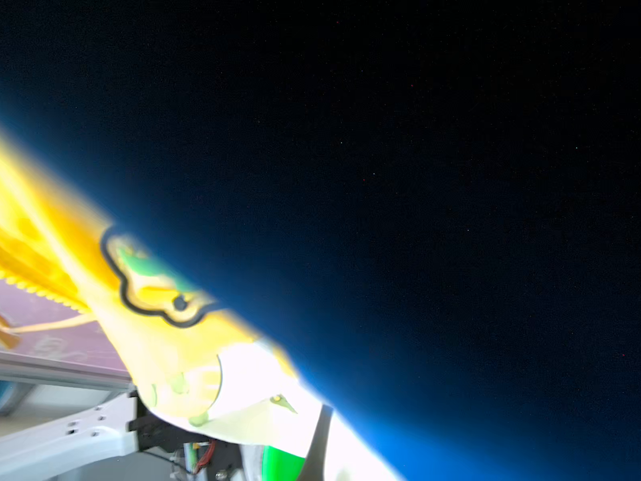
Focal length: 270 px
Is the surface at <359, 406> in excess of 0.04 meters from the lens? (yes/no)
Yes
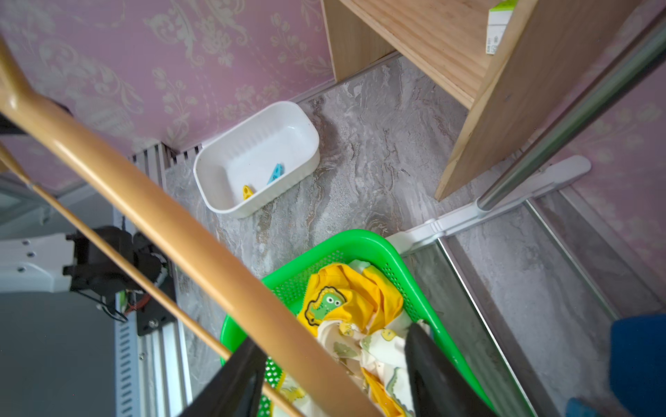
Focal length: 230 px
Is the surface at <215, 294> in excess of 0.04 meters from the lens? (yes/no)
Yes
